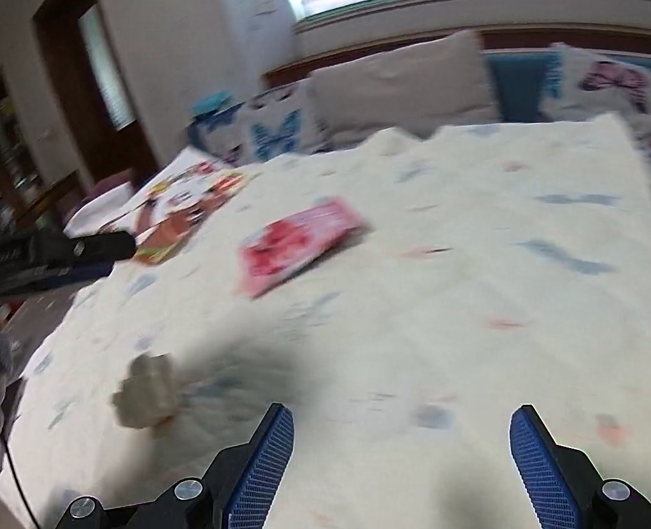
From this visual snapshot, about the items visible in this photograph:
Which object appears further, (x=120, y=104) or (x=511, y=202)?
(x=120, y=104)

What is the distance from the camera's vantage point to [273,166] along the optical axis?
705 millimetres

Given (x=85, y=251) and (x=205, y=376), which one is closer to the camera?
(x=85, y=251)

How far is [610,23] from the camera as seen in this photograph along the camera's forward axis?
1.210 m

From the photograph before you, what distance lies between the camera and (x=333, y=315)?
0.316 metres

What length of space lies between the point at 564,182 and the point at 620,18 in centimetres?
170.3

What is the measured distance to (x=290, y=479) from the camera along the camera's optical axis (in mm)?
208

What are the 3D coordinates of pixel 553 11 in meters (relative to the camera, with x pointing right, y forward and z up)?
(0.965, 1.326, 1.238)

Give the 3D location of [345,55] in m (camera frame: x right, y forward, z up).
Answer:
(0.049, 1.569, 0.925)

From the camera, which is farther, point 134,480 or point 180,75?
point 180,75

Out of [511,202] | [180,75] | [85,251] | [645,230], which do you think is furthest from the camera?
[180,75]

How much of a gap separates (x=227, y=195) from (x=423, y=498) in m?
0.579

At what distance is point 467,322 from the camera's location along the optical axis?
10.30 inches

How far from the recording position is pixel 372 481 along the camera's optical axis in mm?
191

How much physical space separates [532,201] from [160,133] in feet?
6.867

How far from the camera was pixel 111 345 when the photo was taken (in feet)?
1.362

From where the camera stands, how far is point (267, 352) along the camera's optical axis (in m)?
0.308

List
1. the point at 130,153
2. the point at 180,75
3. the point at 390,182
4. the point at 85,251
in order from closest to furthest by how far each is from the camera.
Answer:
the point at 85,251 → the point at 390,182 → the point at 180,75 → the point at 130,153

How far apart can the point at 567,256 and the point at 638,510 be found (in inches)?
10.84

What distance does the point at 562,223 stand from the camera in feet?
1.039

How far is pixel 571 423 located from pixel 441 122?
3.600 feet

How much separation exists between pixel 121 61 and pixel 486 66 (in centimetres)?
189.5

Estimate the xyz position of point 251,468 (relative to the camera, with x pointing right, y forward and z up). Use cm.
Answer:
(-1.9, 8.4, -4.7)
